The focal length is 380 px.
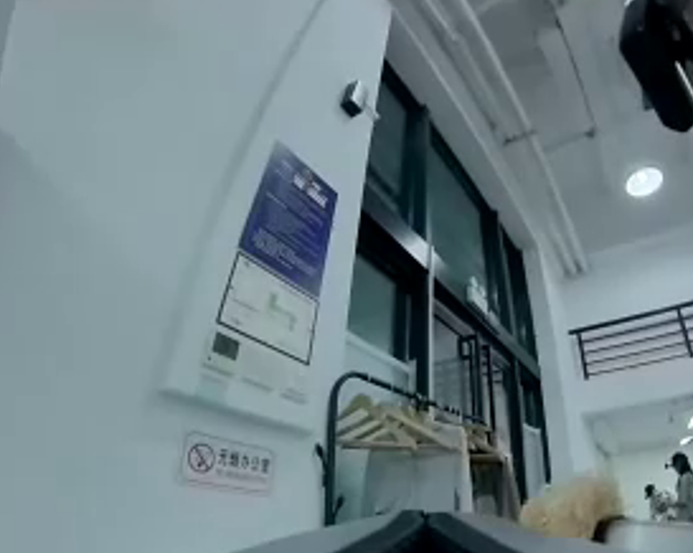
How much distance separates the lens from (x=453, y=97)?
3.500 meters

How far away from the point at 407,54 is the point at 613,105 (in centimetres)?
264.5

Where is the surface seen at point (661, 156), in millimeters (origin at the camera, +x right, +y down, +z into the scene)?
(4116, -1783, 4069)

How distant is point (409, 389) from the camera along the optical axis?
205.5cm

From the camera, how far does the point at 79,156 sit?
31.25 inches

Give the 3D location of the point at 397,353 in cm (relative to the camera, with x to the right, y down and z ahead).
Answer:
(29.3, 45.6, 222.1)

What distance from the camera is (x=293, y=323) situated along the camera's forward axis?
3.556 feet

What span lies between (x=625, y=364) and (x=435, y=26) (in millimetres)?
4813

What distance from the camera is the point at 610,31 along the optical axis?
314.8 cm

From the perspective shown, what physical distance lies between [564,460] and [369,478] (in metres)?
3.526

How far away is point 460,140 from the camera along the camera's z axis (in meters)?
3.859

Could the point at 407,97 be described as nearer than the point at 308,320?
No

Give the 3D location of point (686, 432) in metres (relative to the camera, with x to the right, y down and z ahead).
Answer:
(5.564, 2.499, 4.479)

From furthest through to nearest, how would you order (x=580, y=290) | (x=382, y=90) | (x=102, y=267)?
(x=580, y=290)
(x=382, y=90)
(x=102, y=267)

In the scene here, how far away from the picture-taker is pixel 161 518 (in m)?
0.671

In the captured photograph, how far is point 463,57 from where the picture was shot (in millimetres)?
3334

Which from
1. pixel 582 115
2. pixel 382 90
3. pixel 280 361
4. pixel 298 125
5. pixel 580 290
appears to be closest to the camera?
pixel 280 361

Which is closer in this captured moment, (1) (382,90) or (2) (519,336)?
(1) (382,90)

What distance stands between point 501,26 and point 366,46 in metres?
2.284

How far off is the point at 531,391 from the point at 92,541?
4.259 meters

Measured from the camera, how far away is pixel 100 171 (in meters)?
0.824

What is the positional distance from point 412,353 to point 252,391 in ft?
4.775

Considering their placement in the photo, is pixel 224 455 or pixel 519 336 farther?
pixel 519 336
